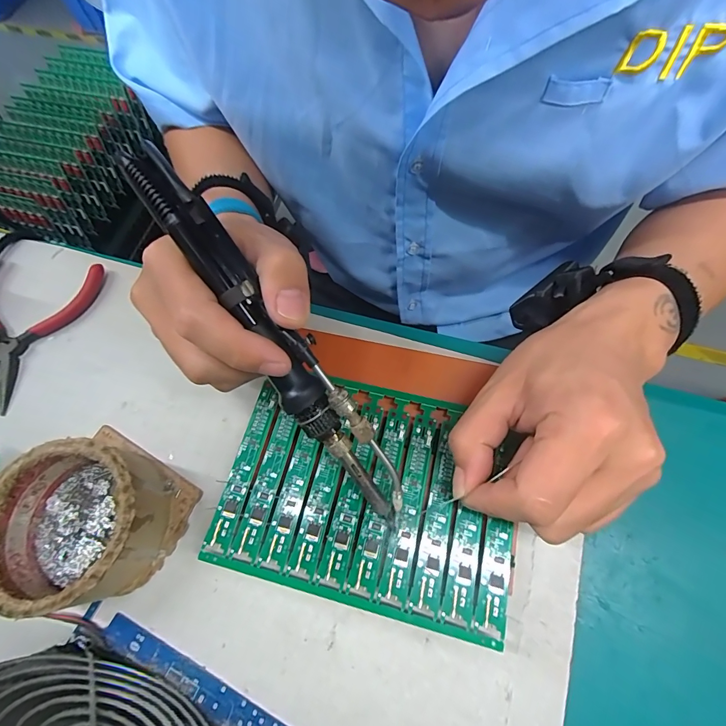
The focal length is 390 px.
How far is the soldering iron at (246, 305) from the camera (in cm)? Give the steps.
Opposite edges: (120, 151), (396, 520)
Actual size parallel to the image plane ~ 22.0 cm
Size in the image = sqrt((396 - 120)**2 + (520 - 151)**2) = 461 px
Depth = focal length * actual size / size in the image = 390 * 22.0 / 461 = 18.6 cm
